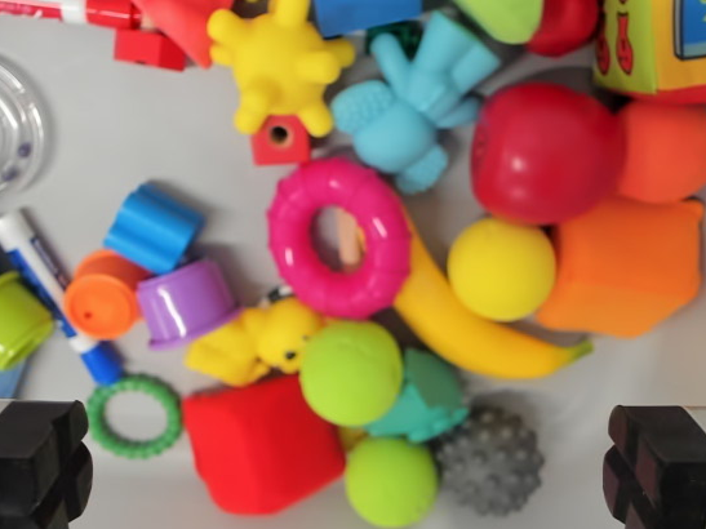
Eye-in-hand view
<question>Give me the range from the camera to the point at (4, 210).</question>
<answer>40.3cm.</answer>
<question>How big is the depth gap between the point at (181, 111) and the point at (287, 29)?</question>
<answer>7.0cm.</answer>
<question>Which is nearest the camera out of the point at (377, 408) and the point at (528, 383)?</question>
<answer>The point at (377, 408).</answer>
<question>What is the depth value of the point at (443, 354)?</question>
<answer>40.5cm.</answer>
